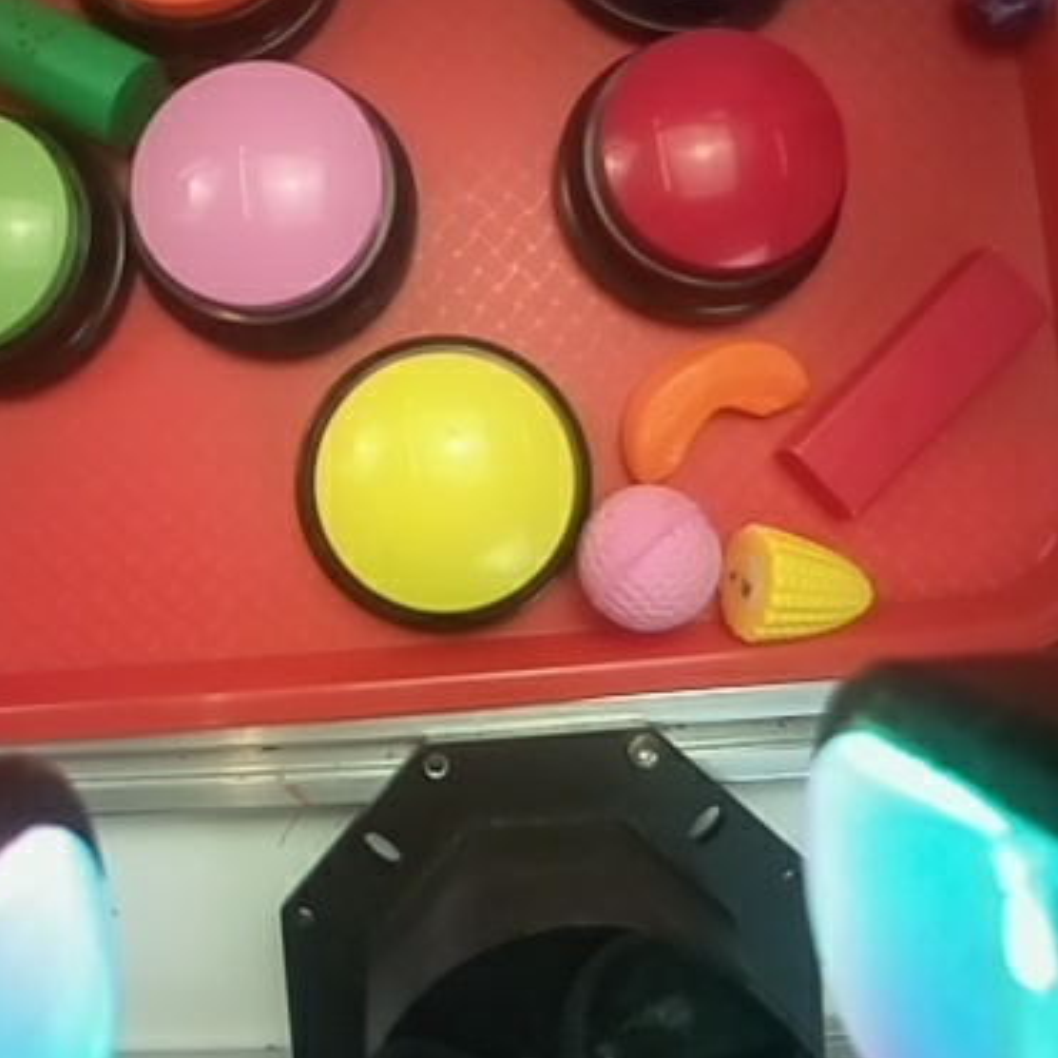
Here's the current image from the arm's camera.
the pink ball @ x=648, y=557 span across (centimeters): 4
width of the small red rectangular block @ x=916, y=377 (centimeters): 3
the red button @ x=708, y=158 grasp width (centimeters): 8
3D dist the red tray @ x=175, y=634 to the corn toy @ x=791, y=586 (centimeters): 18
